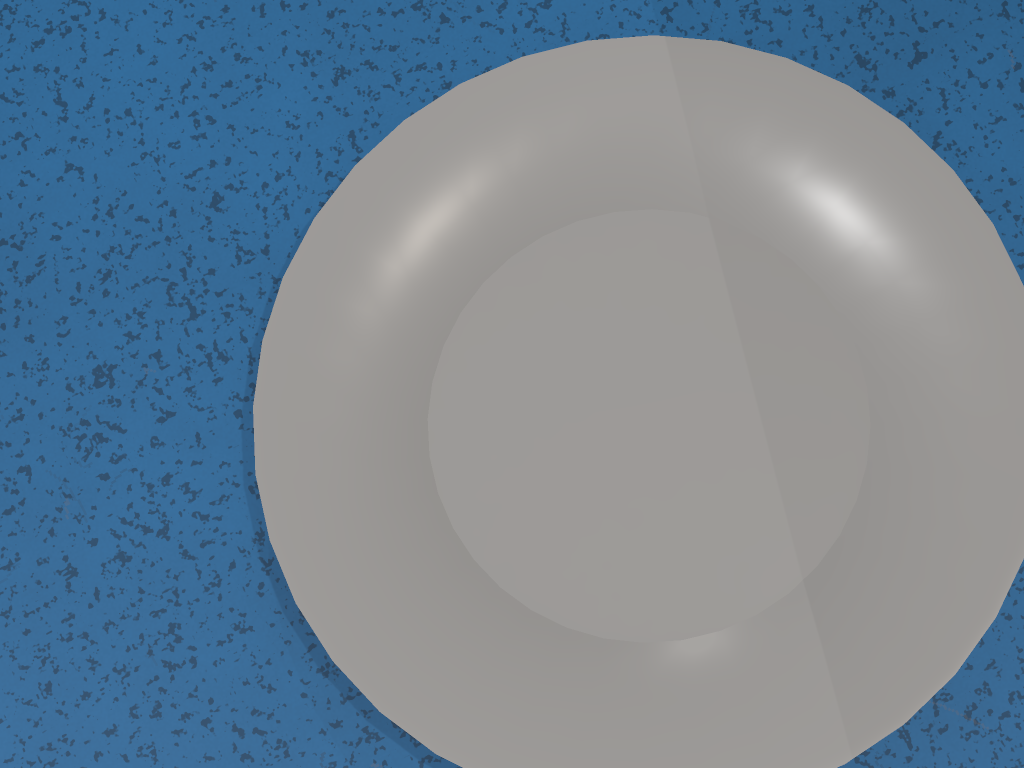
| est. distance the plate near (647, 416) to the point at (662, 511) | 22 mm |
| viewer distance to the point at (835, 279) | 610 mm |
| lens-to-plate near (647, 416) distance | 608 mm |
